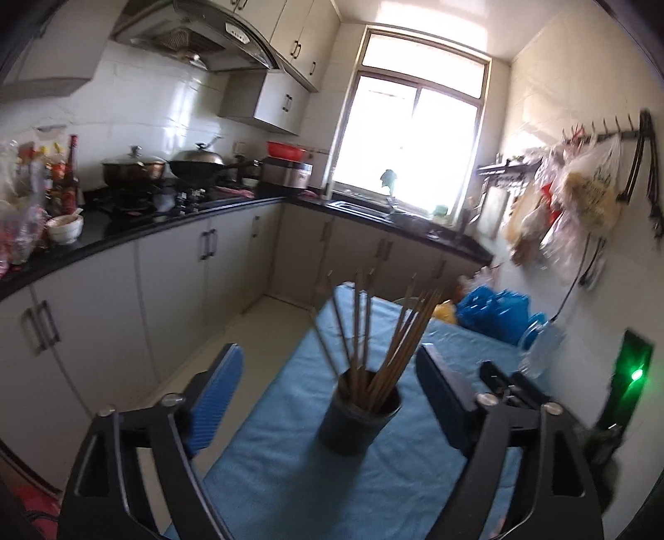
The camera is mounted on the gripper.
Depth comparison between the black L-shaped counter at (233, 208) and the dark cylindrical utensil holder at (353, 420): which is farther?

The black L-shaped counter

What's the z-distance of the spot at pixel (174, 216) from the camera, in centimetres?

77.4 cm

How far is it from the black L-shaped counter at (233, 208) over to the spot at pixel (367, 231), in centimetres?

83.1 cm

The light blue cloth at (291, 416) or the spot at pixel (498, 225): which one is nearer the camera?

The light blue cloth at (291, 416)

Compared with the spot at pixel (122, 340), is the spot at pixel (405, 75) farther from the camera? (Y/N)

Y

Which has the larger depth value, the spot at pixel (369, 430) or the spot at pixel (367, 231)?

The spot at pixel (367, 231)

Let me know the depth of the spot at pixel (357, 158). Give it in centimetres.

202.1 cm

